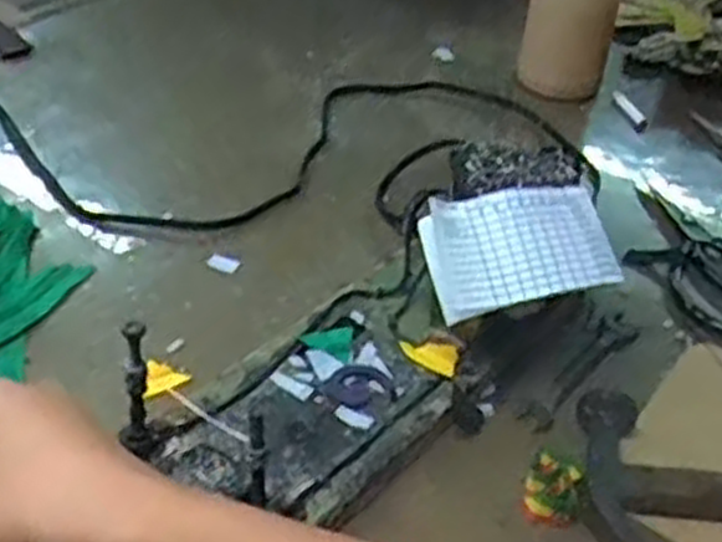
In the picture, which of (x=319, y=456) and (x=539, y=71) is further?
(x=539, y=71)

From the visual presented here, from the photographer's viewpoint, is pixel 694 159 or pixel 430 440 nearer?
pixel 430 440

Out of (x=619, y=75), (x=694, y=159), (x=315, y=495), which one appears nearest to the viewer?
(x=315, y=495)

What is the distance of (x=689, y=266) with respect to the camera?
0.69 m

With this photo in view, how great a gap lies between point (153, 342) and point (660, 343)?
314 millimetres

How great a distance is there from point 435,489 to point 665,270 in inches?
10.52

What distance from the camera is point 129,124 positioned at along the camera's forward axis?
0.80 meters

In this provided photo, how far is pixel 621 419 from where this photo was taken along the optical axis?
20.86 inches

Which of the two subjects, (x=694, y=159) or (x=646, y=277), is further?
(x=694, y=159)

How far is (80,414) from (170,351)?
191mm

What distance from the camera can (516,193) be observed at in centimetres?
53.2

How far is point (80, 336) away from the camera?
584mm

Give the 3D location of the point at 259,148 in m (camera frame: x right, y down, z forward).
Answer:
(-0.079, -0.095, 0.772)

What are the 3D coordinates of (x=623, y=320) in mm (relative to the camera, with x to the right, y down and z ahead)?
(169, 32, 628)

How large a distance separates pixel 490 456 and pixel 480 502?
0.096 ft

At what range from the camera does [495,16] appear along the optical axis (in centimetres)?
101.8

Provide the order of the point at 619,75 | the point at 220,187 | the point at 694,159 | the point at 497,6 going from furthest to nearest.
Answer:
the point at 497,6
the point at 619,75
the point at 694,159
the point at 220,187

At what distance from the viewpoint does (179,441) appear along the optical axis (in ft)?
1.62

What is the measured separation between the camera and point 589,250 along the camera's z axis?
1.740 feet

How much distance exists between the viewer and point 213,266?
64.7 centimetres

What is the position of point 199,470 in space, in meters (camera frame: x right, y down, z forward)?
(-0.075, 0.093, 0.460)

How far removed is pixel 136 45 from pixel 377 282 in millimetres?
388

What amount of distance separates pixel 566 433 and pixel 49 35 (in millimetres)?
595
